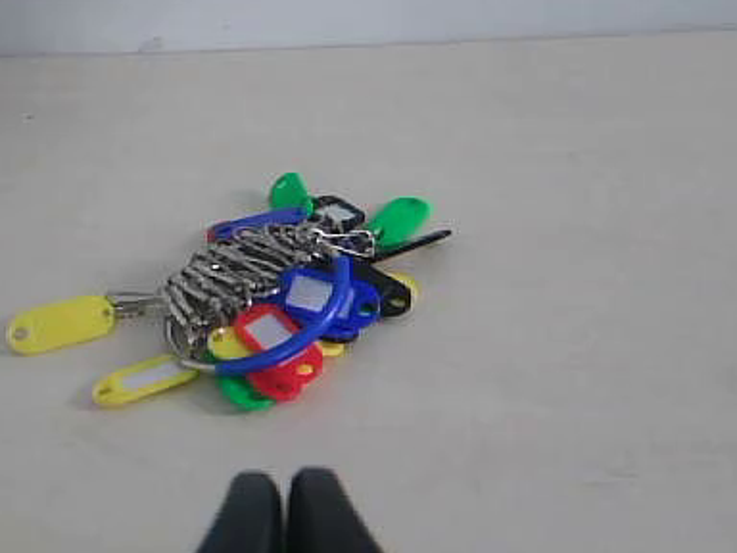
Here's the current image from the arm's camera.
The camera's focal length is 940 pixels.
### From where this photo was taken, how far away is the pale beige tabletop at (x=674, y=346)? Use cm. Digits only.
39.7

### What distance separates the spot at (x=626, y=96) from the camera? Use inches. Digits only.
22.7

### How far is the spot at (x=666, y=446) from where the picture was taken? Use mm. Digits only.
354

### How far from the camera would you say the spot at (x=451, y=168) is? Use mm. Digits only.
521

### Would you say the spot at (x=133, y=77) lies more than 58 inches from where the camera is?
no

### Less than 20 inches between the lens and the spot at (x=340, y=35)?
no

